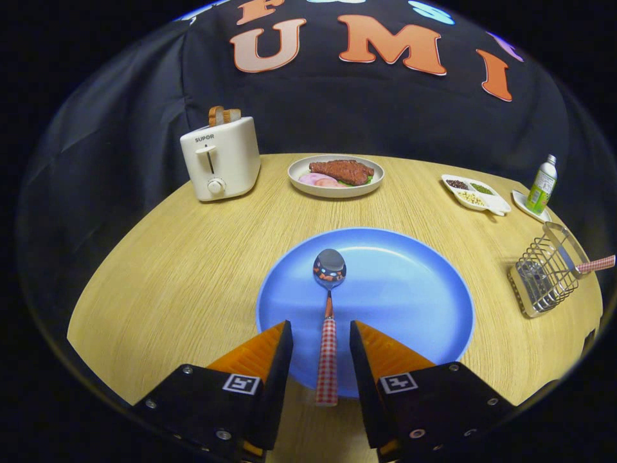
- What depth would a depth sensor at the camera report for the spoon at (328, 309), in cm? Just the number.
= 16.6
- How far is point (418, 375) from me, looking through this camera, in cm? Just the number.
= 5.8
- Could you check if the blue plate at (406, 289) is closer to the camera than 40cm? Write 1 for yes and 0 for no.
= 1
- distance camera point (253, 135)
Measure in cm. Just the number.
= 41.5
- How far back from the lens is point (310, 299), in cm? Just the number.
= 19.5
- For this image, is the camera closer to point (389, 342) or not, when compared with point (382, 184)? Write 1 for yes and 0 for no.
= 1
